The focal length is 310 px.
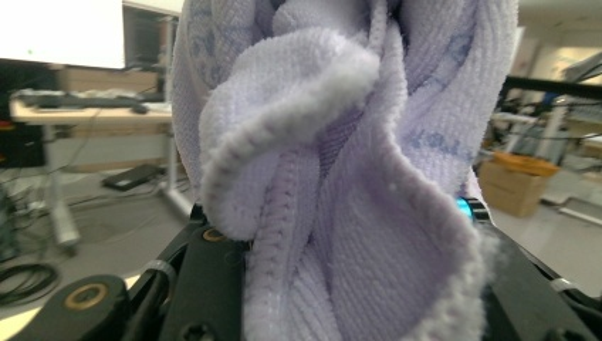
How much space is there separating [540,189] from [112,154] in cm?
315.7

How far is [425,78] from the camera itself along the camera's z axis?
0.069 m

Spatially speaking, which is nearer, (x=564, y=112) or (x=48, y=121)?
(x=48, y=121)

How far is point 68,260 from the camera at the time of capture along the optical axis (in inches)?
53.00

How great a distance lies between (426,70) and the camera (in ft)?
0.225

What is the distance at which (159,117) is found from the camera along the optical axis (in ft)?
4.550

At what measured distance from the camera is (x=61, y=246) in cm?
138.7

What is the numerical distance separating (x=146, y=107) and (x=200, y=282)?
5.289 feet

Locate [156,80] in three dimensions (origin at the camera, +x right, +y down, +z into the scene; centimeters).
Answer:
(-85.0, -53.1, 180.6)

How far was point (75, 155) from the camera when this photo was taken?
62.11 inches

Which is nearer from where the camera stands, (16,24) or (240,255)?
(240,255)

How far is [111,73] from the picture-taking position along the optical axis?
165.7cm

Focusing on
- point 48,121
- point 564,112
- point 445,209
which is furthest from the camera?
point 564,112

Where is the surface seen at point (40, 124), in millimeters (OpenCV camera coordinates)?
(-965, -171, 1131)

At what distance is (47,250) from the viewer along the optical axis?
4.539 ft

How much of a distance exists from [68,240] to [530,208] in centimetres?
319.5

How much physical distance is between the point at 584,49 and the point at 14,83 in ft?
16.590

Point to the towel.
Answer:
(341, 171)
